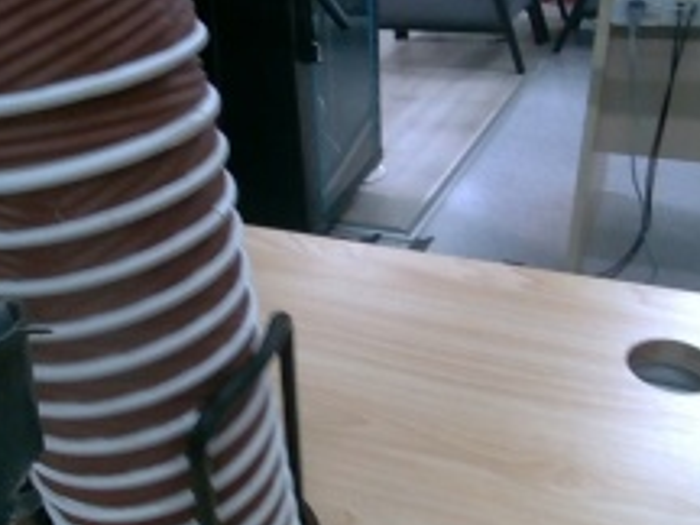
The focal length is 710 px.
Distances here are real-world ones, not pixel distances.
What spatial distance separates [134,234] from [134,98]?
0.03 metres

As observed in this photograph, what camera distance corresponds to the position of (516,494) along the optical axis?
0.33m

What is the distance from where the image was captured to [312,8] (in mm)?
1521

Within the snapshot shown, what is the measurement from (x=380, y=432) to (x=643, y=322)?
18.9 cm

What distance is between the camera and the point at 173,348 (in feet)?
0.63

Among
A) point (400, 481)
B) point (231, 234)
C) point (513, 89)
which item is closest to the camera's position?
point (231, 234)

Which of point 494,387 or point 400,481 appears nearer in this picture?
point 400,481

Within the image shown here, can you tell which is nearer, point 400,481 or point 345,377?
point 400,481

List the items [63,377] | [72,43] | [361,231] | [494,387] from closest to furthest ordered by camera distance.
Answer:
[72,43], [63,377], [494,387], [361,231]

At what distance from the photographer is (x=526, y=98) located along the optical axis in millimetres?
2848

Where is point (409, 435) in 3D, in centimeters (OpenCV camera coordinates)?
(3.1, 9.0, 36.5)

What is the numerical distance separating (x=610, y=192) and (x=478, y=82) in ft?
5.12

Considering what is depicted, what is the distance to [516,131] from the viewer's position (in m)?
2.55

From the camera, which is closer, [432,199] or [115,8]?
[115,8]

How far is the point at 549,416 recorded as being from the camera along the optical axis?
374 millimetres

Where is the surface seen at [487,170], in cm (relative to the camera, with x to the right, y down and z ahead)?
(43.3, -29.0, 225.7)

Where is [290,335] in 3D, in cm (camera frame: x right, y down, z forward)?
(-2.2, 2.6, 25.3)

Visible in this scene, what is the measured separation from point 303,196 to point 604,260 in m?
0.74

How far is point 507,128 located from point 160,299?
8.249 feet

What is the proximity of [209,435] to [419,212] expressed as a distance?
1.84 metres

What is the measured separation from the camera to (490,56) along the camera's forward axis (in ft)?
11.21

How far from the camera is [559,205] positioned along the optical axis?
2023 millimetres

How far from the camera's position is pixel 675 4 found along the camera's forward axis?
1.31 metres
